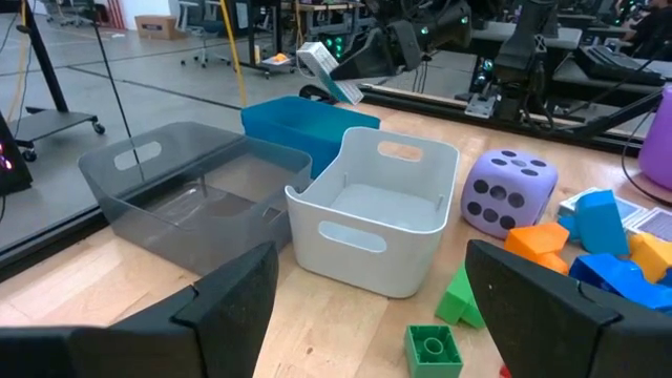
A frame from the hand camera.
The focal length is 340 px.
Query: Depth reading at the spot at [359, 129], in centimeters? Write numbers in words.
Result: Forty-four centimetres
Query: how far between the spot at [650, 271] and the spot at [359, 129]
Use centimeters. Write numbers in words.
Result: Thirty-four centimetres
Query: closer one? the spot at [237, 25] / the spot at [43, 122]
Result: The spot at [43, 122]
